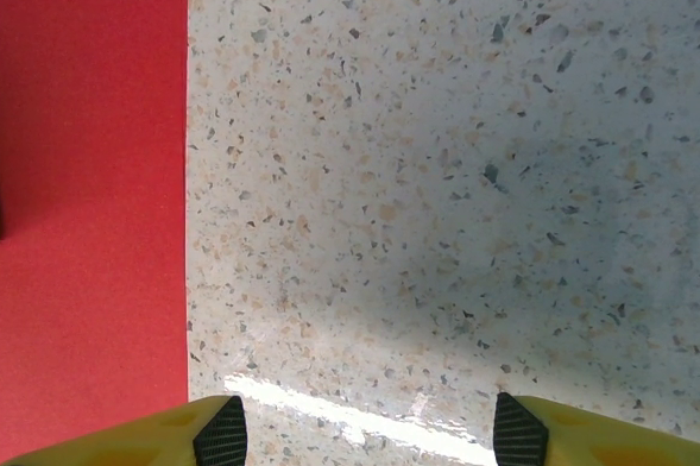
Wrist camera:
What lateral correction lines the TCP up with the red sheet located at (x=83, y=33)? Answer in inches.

Something like 3.5 inches to the left.

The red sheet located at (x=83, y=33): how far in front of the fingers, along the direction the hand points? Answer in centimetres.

8.9 centimetres forward.

